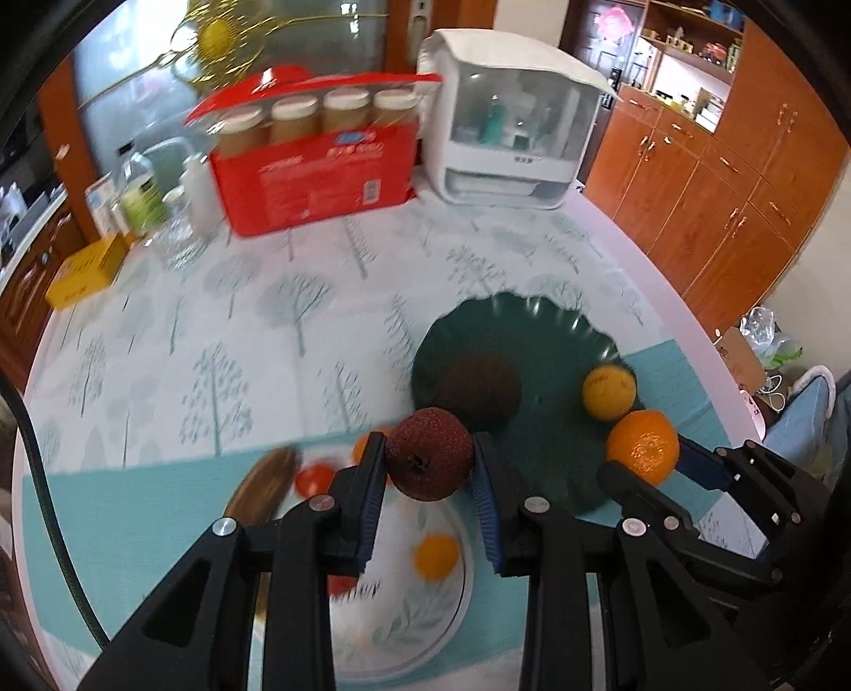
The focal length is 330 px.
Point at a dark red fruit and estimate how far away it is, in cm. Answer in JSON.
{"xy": [428, 453], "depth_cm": 10.2}
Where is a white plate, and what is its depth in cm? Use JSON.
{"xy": [426, 633], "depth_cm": 18.5}
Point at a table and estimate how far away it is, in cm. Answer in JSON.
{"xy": [224, 340], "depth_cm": 31.0}
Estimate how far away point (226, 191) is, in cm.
32.7
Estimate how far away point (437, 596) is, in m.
0.20
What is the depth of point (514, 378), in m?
0.26
